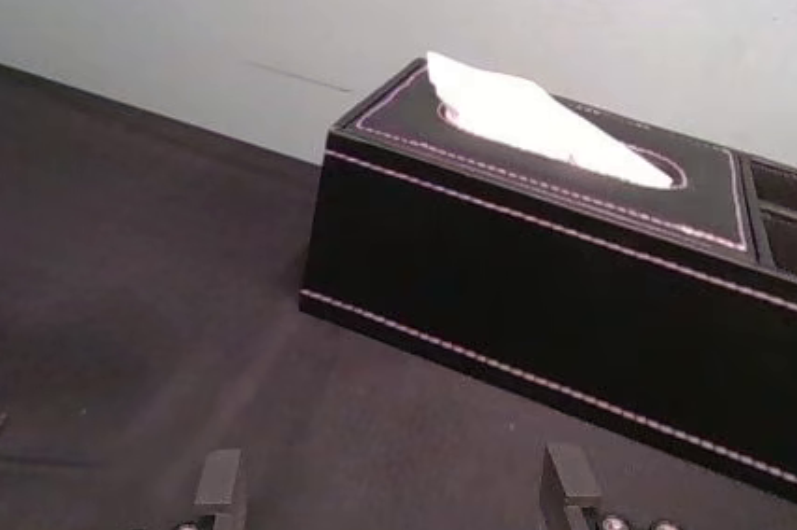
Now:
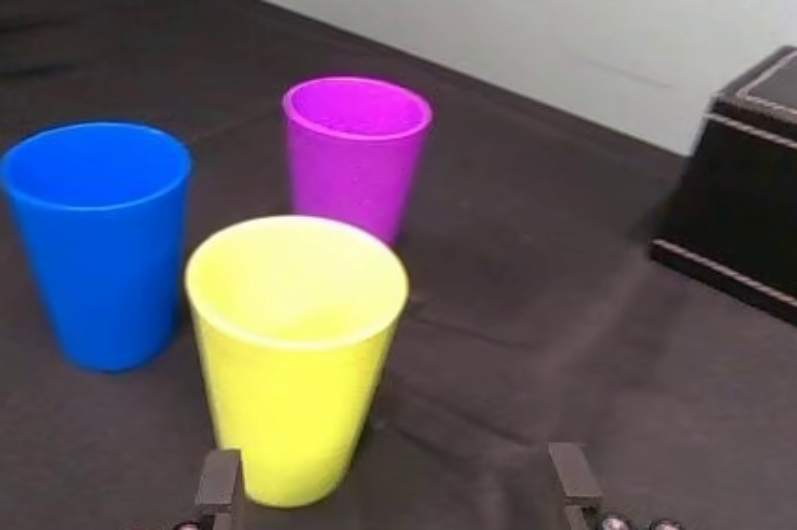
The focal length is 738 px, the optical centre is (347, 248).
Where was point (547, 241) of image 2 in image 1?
[181, 307]
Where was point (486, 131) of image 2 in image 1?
[123, 170]
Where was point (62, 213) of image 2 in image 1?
out of view
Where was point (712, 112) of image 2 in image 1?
[329, 148]
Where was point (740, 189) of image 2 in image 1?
[373, 230]
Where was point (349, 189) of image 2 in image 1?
out of view
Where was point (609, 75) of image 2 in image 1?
[290, 81]
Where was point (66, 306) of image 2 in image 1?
out of view
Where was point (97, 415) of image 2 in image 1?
out of view
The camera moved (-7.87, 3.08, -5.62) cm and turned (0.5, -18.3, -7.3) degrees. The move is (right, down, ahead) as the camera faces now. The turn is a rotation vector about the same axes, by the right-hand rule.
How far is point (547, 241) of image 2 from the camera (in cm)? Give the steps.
Match in image 1: (181, 307)
Lens distortion: small
Without the rotation = (181, 307) rotated by (-0.5, 18.3, 7.3) degrees = (413, 306)
Disparity in x = 413 - 547 = -134 px
Pixels from centre = 413 - 347 = 66 px
Depth = (focal length · move right - pixels from centre · move ahead) / disparity = (738 · (-7.87) - 66 · (-5.62)) / (-134) = (-5808.06 - (-370.92)) / (-134) = -5437.14 / (-134) = 40.6 cm
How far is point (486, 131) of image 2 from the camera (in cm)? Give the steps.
Match in image 1: (123, 170)
Lens distortion: small
Without the rotation = (123, 170) rotated by (-0.5, 18.3, 7.3) degrees = (375, 168)
Disparity in x = 375 - 486 = -111 px
Pixels from centre = 375 - 347 = 28 px
Depth = (focal length · move right - pixels from centre · move ahead) / disparity = (738 · (-7.87) - 28 · (-5.62)) / (-111) = (-5808.06 - (-157.36)) / (-111) = -5650.7 / (-111) = 50.9 cm
